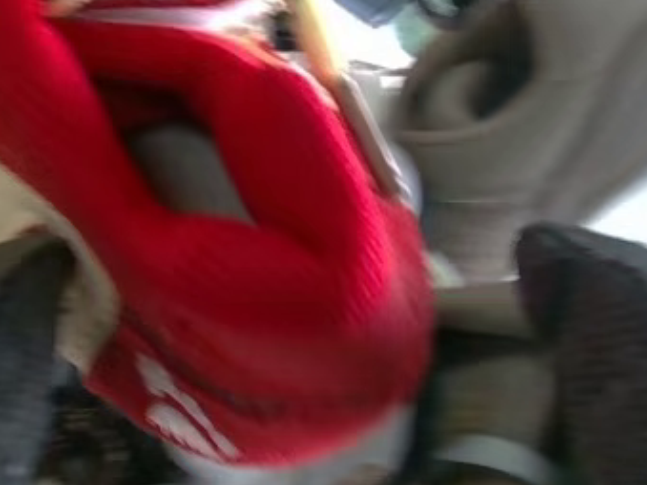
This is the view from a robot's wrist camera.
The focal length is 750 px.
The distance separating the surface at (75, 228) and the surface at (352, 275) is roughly 1.4 in.
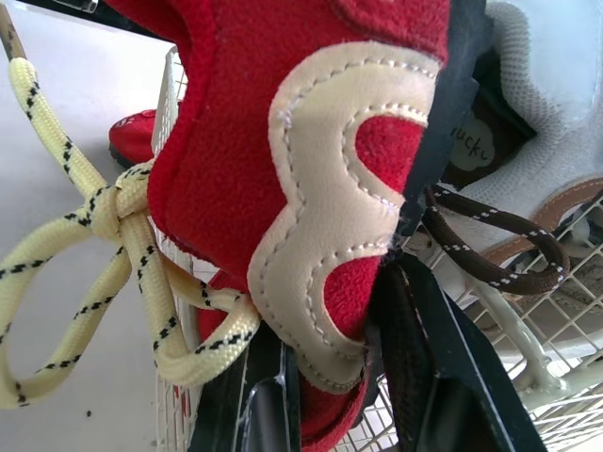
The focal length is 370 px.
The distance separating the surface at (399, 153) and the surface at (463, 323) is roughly 1.3 in.
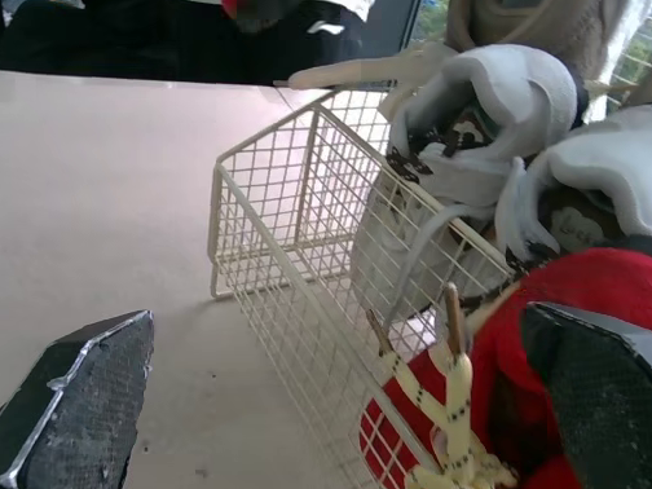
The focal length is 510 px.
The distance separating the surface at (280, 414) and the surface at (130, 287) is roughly 5.7 in.
